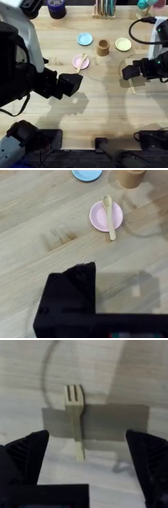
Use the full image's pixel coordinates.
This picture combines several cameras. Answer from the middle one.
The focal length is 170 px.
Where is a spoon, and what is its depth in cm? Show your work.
Location: (109, 209)
Opposite edges: (106, 195), (115, 239)
Apparent size = sqrt((115 - 106)^2 + (239 - 195)^2) = 45 px
True size ≈ 10.8 cm
Depth = focal length * true size / apparent size = 170 * 10.8 / 45 = 40.8 cm
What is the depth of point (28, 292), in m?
0.376
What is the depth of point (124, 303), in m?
0.378
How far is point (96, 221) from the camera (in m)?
0.405
